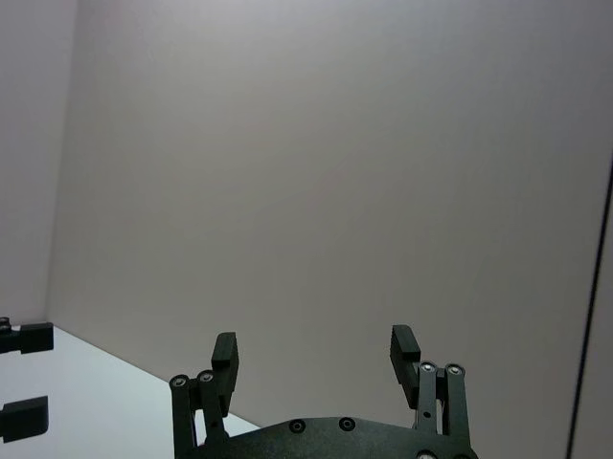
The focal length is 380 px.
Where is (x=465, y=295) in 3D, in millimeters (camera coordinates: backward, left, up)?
(-401, -173, -71)

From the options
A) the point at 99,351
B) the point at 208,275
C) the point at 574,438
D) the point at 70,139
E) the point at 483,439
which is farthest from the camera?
the point at 70,139

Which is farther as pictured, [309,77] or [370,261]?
[309,77]

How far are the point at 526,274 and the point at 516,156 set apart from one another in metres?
0.119

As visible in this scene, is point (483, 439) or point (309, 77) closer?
point (483, 439)

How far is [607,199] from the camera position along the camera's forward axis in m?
0.339

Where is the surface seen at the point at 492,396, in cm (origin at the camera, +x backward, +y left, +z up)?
(-38.6, -19.5, -17.3)

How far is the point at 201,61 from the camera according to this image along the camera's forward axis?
0.595 meters

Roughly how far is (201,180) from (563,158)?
18.67 inches

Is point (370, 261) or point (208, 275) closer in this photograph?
point (370, 261)

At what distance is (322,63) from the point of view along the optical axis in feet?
1.607

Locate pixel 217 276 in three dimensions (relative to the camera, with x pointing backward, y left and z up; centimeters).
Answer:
(-58.0, 13.2, -7.2)

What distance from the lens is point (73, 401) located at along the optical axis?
20.85 inches

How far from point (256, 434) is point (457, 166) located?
0.373 metres

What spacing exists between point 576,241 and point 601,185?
0.054 m

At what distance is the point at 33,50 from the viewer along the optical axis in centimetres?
70.1

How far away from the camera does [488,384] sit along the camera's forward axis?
38.8 centimetres

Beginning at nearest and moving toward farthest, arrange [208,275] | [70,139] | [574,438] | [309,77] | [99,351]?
[574,438] → [309,77] → [208,275] → [99,351] → [70,139]

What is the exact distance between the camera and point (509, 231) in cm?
38.0

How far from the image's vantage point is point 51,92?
0.743 metres

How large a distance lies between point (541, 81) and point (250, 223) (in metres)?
0.384

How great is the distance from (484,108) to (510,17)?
92 millimetres

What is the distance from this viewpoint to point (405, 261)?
43.4 cm
